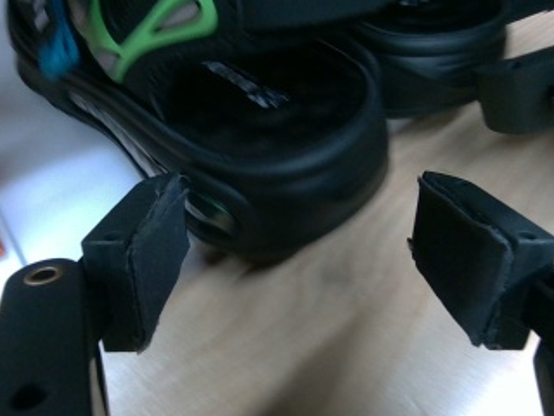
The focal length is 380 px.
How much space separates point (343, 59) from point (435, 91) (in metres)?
0.036

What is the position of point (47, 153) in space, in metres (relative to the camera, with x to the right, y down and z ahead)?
(-0.084, -0.020, 0.136)

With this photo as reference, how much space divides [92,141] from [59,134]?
1.4 centimetres

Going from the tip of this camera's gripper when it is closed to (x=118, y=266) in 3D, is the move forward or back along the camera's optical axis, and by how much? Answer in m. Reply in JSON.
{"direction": "back", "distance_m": 0.037}

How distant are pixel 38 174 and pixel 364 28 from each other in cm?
12.1

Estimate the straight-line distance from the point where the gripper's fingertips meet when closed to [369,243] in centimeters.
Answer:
3.9

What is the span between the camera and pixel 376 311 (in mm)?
117

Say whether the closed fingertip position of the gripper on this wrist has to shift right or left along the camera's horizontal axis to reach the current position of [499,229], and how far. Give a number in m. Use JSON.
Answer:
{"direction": "right", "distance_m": 0.038}

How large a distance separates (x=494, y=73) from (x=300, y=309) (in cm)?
9.0

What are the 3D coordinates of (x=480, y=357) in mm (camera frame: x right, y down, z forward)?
(60, 44, 110)

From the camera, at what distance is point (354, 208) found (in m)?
0.106

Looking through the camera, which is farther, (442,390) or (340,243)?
(340,243)

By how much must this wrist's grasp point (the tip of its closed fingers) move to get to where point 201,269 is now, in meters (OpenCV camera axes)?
(-0.029, 0.025, 0.015)

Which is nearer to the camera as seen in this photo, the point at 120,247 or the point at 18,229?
the point at 120,247

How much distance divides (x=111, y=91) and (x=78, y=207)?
0.040 m

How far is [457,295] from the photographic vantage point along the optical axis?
0.083 m

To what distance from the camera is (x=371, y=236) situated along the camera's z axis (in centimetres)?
13.1

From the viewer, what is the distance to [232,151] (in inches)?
3.74

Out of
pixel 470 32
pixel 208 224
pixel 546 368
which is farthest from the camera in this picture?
pixel 470 32

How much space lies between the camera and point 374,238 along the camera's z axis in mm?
131

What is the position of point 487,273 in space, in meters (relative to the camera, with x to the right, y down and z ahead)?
(0.041, 0.013, 0.073)

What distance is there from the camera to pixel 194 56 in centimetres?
10.1

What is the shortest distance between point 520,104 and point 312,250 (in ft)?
0.251

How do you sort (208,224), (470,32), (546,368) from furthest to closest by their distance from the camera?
(470,32) > (208,224) > (546,368)

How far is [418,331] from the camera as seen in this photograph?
4.47 inches

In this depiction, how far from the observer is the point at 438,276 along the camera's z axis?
9.0 cm
